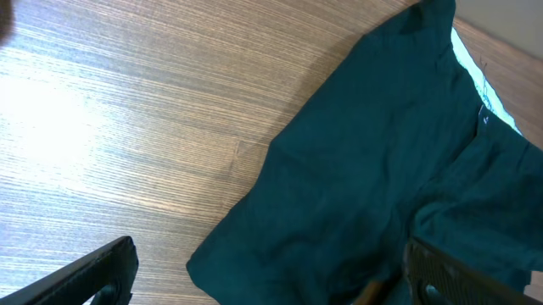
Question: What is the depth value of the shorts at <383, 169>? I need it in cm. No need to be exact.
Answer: 37 centimeters

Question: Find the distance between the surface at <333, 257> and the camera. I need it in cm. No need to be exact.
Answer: 35 centimeters

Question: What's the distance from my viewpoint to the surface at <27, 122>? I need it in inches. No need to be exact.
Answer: 11 inches

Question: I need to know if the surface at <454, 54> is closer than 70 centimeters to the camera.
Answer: yes

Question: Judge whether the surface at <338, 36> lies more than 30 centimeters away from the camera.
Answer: yes

